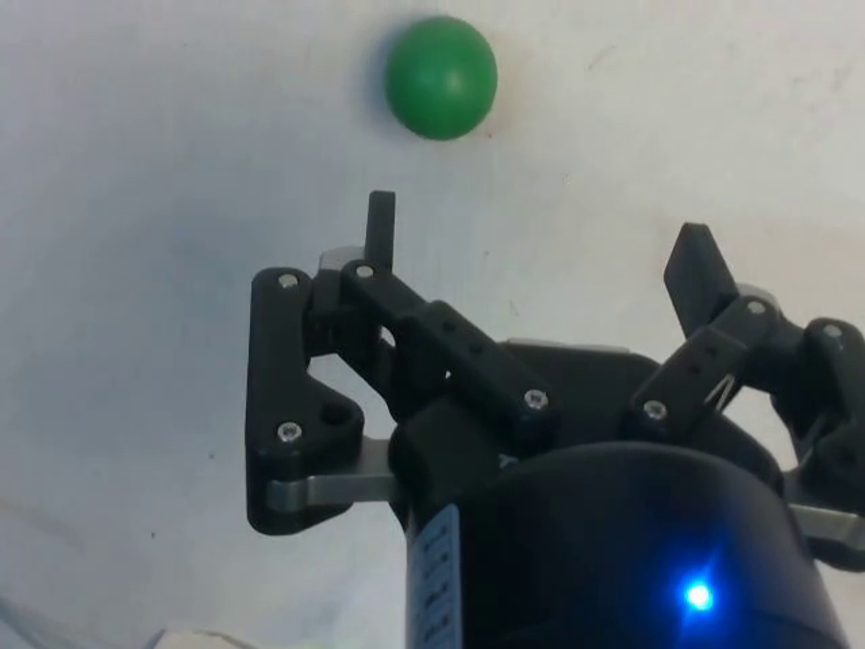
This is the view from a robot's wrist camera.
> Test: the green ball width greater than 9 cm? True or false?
false
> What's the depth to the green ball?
Around 29.4 cm.
